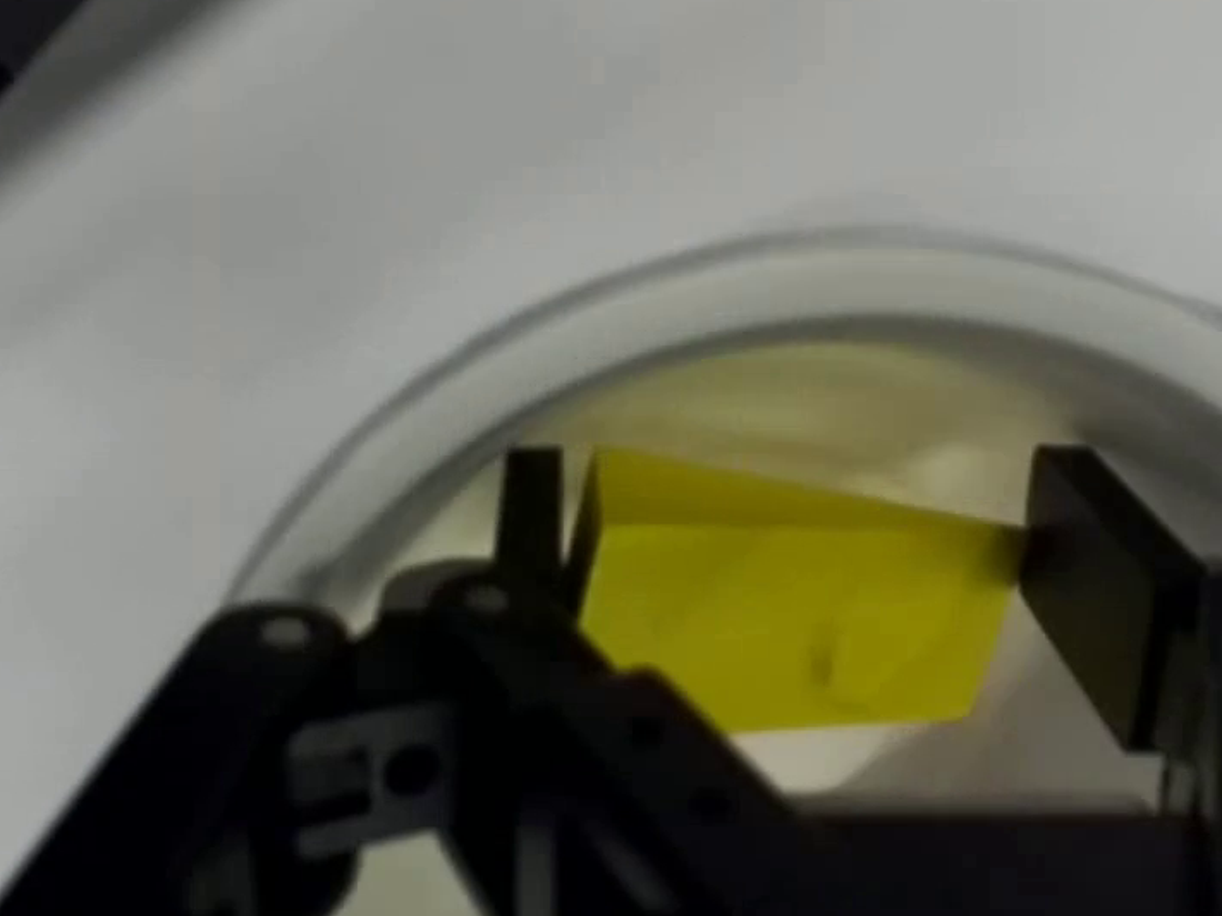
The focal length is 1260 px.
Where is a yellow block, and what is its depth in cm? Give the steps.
Location: (805, 598)
Endpoints: (763, 729), (810, 488)
Size in the image = sqrt((810 - 763)**2 + (729 - 488)**2) = 246 px
True size ~ 3.2 cm
Depth = focal length * true size / size in the image = 1260 * 3.2 / 246 = 16.4 cm
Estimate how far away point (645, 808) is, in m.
0.086
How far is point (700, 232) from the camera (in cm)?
18.4
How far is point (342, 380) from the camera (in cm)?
18.6
